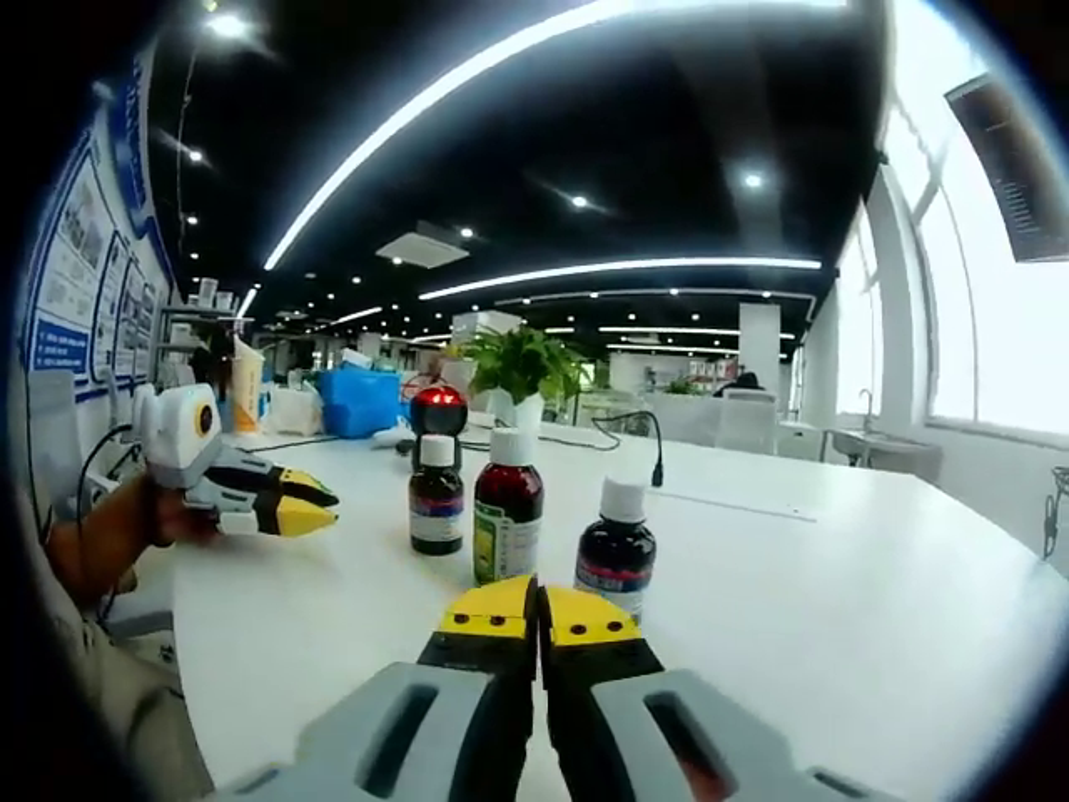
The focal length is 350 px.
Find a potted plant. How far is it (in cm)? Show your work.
Position in the image: (521, 363)
Endpoints: (479, 332), (549, 397)
Size in the image = sqrt((549 - 479)**2 + (397 - 332)**2) = 96 px
Real size ~ 27.1 cm
Distance from the camera = focal length * real size / size in the image = 350 * 27.1 / 96 = 98.8 cm
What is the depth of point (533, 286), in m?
5.161
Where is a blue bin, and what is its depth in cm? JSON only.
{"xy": [361, 400], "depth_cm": 68.7}
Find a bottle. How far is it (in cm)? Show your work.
Position in the image: (510, 492)
Endpoints: (474, 505), (541, 508)
Size in the image = sqrt((541 - 474)**2 + (508 - 505)**2) = 67 px
Real size ~ 4.5 cm
Distance from the camera = focal length * real size / size in the image = 350 * 4.5 / 67 = 23.5 cm
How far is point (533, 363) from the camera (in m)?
0.942
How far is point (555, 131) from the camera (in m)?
2.075
